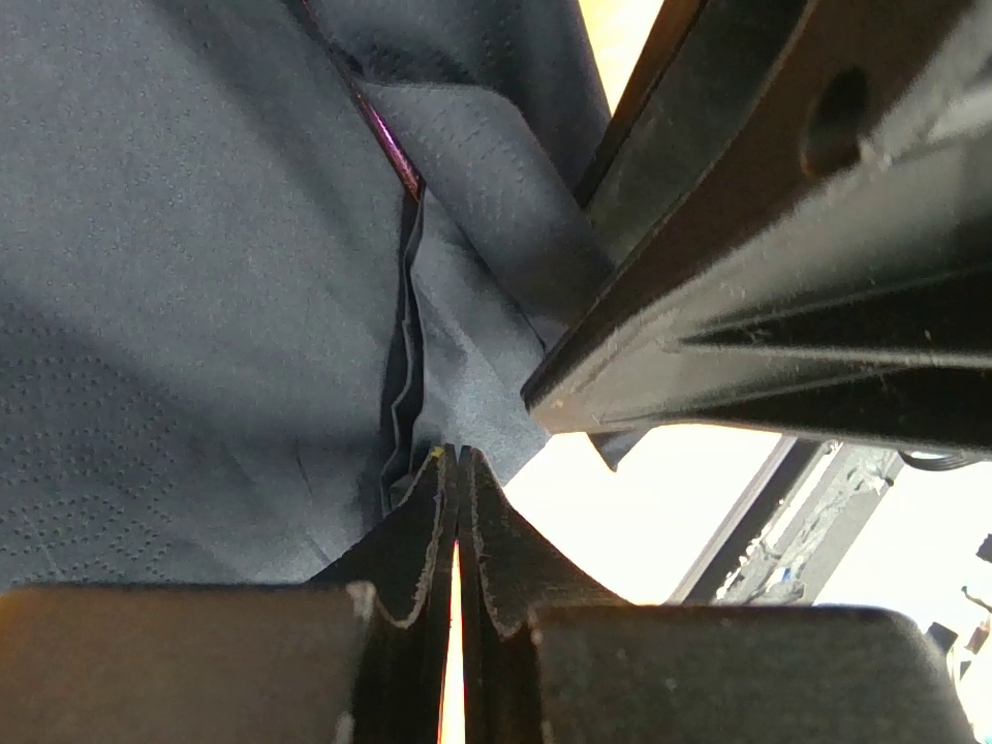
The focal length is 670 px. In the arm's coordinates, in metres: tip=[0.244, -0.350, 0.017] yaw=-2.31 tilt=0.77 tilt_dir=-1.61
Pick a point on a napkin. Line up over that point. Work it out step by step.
Napkin: pixel (178, 310)
Going straight down, the gripper lands at: (444, 454)
Offset right in the picture ~ -0.052 m
Offset up in the picture ~ 0.043 m
Picture right, in the arm's axes = (cos(yaw), sin(yaw)) = (cos(-2.31), sin(-2.31)) = (-0.674, -0.739)
Picture up, in the arm's axes = (-sin(yaw), cos(yaw)) = (0.739, -0.674)
Move = offset right * picture right + offset up * picture up = -0.052 * (-0.674, -0.739) + 0.043 * (0.739, -0.674) = (0.067, 0.009) m
New position = tip + move = (0.244, -0.350) + (0.067, 0.009) = (0.311, -0.341) m
Length of the move = sqrt(0.067**2 + 0.009**2) = 0.068 m
Lined up before the move (within 0.02 m)? 0.068 >= 0.02, so no
